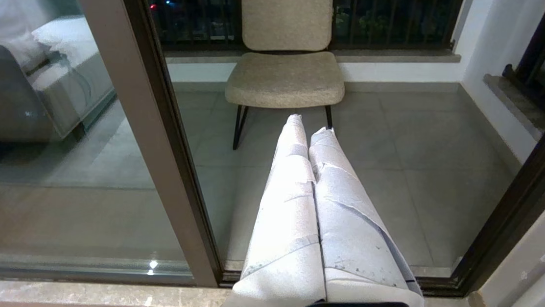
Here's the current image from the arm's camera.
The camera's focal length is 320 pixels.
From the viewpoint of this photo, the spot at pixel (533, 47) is 157cm away.
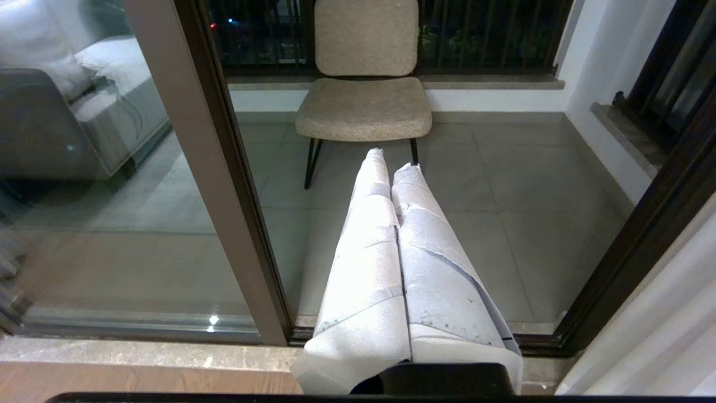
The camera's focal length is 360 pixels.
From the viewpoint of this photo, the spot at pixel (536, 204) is 175cm away.
